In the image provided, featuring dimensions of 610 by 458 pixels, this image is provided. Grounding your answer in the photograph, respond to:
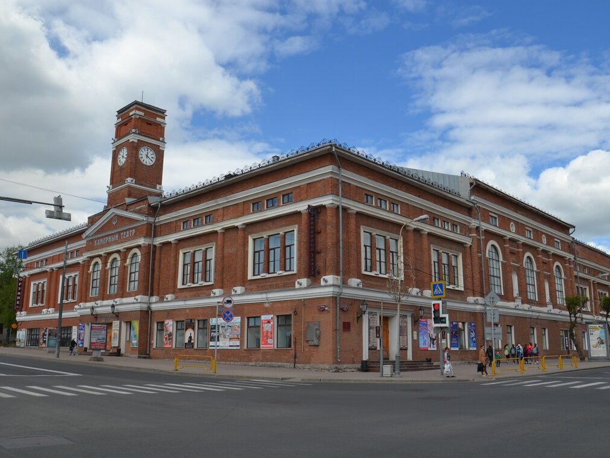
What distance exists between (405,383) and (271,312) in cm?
1166

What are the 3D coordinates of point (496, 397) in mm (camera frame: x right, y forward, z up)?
(5940, 17431, -5251)

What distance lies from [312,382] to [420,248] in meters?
16.4

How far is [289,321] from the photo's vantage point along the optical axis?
108 ft

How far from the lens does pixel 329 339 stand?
30051 millimetres

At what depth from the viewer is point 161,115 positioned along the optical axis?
173 ft

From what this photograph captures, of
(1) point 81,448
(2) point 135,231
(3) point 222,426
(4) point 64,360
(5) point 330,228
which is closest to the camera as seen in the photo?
(1) point 81,448

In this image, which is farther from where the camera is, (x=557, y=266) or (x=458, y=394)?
(x=557, y=266)

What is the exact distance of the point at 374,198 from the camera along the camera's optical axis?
35.1 metres

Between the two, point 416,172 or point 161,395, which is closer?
point 161,395

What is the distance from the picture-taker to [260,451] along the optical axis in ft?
27.8

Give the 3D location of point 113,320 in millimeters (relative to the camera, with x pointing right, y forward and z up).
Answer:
(-15990, 45688, -7690)

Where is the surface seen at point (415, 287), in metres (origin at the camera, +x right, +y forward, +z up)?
(7.27, 36.85, -3.88)

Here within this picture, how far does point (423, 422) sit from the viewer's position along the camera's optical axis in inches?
462

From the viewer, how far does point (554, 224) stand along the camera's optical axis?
190 feet

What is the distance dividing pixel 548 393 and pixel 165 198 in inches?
1263

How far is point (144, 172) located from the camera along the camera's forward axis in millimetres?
51018

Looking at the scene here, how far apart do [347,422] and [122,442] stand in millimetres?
4807

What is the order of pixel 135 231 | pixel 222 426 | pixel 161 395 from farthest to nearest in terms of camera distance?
pixel 135 231 > pixel 161 395 > pixel 222 426

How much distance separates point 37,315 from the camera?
61331mm

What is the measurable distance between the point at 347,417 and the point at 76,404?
6.87 m

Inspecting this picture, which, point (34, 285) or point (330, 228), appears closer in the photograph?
point (330, 228)

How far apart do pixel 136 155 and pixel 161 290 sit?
1434 cm
